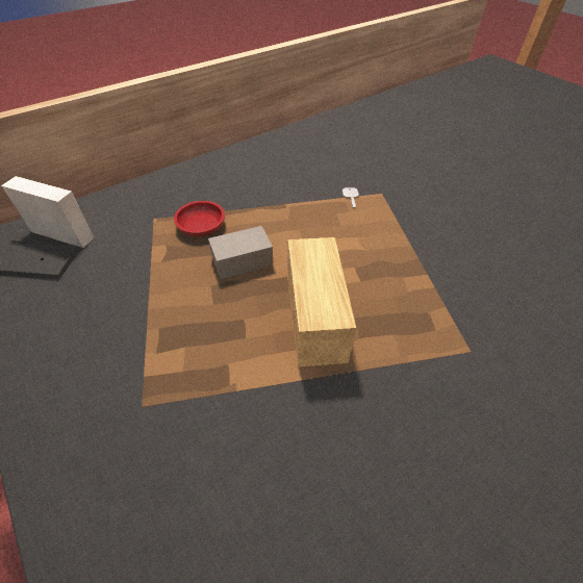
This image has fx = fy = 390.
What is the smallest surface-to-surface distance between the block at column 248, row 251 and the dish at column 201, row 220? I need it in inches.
approx. 1.4 inches
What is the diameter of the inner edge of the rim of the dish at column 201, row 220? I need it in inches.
approx. 2.7 inches
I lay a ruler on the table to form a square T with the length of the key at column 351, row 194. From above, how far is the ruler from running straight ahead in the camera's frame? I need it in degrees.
approx. 87°
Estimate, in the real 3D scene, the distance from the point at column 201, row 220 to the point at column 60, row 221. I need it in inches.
approx. 7.8 inches
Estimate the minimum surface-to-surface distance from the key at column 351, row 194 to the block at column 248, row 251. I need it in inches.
approx. 6.8 inches
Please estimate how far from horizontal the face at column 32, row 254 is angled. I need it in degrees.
approx. 0°
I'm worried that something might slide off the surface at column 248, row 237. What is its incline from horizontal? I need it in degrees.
approx. 0°
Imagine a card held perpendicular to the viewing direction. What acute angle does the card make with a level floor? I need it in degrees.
approx. 41°
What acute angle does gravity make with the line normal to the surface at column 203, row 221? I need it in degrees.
approx. 0°
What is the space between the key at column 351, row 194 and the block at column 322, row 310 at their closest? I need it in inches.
approx. 6.3 inches
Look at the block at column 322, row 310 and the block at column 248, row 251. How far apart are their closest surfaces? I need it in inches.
approx. 1.3 inches
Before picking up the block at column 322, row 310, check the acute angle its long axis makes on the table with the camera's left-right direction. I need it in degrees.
approx. 85°
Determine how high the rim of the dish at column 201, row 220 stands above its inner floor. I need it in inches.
approx. 0.6 inches
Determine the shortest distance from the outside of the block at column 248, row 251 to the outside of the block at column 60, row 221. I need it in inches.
approx. 7.6 inches
